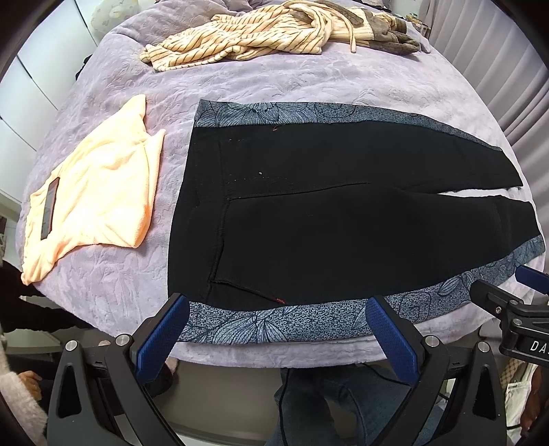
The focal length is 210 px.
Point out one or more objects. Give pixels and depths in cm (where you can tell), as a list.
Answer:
- peach garment [100, 199]: 26.7 cm
- striped robe [247, 34]
- lilac bedspread [275, 79]: 33.8 cm
- black pants [326, 220]: 23.3 cm

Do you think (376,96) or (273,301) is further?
(376,96)

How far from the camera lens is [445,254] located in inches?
7.70

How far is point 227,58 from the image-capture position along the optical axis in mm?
378

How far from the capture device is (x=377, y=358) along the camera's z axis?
20.8 centimetres

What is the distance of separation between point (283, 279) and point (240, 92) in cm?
34.0

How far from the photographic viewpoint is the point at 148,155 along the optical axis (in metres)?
0.282

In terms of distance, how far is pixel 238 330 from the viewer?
0.198 metres

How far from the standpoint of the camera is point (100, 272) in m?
0.246

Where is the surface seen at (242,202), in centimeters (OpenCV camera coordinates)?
(-3.9, -3.7, 25.6)

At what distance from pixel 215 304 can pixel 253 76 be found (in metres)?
0.416

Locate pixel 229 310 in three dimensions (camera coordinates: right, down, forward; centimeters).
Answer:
(-4.7, 8.2, 21.0)

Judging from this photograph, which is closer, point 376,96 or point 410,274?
point 410,274

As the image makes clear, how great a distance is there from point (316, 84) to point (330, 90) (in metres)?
0.031

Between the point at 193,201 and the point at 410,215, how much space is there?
0.267 m

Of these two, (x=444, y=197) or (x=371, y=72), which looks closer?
(x=444, y=197)

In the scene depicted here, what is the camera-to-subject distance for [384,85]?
1.041ft

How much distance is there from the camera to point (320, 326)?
0.196 m
